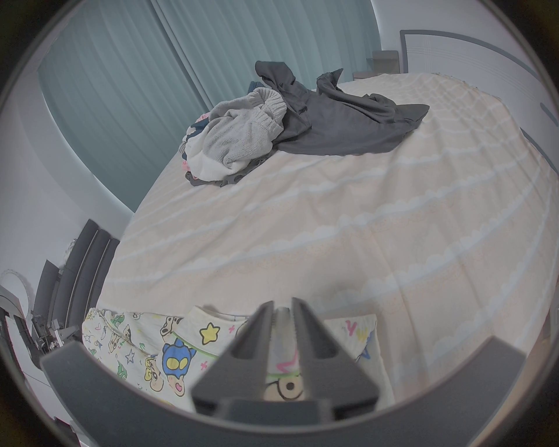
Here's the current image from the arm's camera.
(1) Estimate the real-world distance between point (309, 206) and point (376, 336).
Solution: 16.1 cm.
(2) How far from point (267, 230) is point (408, 206)?
Solution: 18.4 cm.
(3) Between point (364, 99) and point (229, 238), what's the distance?
Solution: 36.5 cm.
(4) Say the depth of point (267, 230).
Solution: 19.8 cm.
(5) Estimate how far from the lens point (376, 336) is.
Solution: 8.7 cm.
(6) How far off is point (364, 99) from whoever took this picture?
Solution: 22.6 cm.
(7) Find the depth of point (229, 238).
Solution: 21.0 cm.
(8) I need to know which is nearer the camera, point (408, 206) or point (386, 111).
Solution: Point (408, 206).
